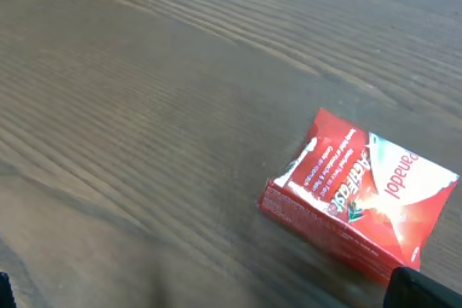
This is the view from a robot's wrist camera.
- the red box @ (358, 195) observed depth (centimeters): 20
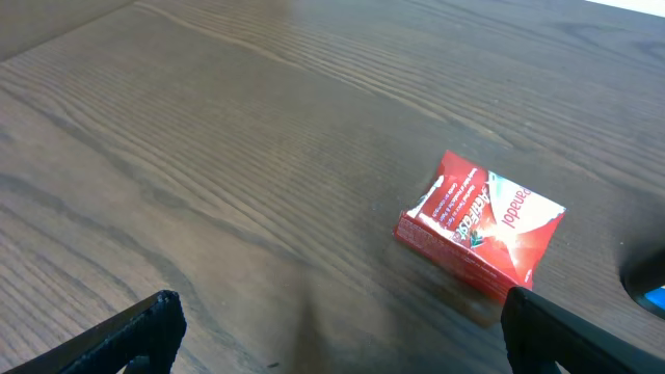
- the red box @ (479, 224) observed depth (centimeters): 20
